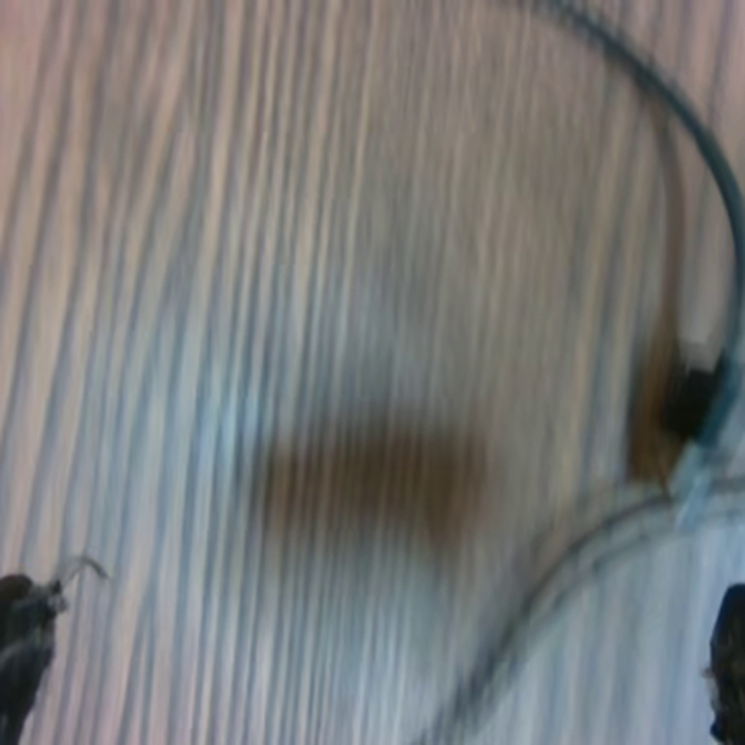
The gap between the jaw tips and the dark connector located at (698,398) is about 9 cm.
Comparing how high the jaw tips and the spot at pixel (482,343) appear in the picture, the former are lower.
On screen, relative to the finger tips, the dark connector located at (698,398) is higher.
